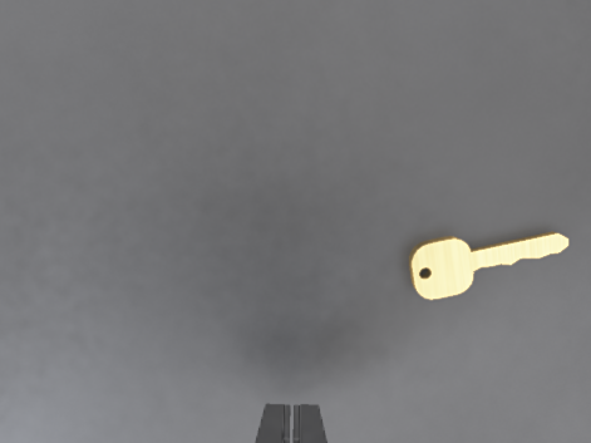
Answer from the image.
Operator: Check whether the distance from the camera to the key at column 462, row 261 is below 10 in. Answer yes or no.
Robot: yes
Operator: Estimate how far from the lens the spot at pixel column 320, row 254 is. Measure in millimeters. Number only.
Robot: 132
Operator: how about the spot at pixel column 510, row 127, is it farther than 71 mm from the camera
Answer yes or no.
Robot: yes
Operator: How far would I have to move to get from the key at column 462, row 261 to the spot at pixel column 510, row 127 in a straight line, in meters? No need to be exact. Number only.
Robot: 0.04
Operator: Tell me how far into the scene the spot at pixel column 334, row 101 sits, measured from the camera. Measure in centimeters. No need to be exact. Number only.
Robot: 12
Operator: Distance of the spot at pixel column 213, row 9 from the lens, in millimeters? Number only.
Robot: 115
